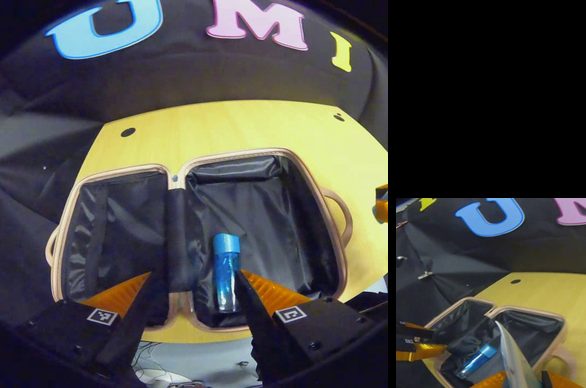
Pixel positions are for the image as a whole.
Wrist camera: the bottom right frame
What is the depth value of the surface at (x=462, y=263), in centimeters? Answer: 69.3 centimeters
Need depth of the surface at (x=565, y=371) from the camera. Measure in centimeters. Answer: 19.5 centimeters
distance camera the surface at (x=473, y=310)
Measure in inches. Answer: 18.5 inches
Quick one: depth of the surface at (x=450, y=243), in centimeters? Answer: 61.2 centimeters
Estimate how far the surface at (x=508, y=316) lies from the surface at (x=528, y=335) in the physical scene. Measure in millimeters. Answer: 93 millimeters
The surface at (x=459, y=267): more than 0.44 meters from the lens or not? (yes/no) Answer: yes
